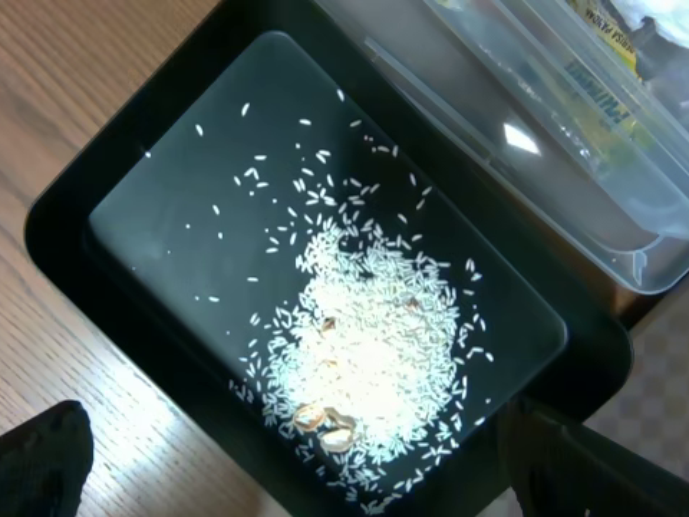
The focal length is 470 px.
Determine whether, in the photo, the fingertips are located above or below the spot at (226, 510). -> above
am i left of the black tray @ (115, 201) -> no
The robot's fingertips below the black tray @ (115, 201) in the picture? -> yes
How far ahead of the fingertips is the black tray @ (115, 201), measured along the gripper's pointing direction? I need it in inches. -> 7.3 inches
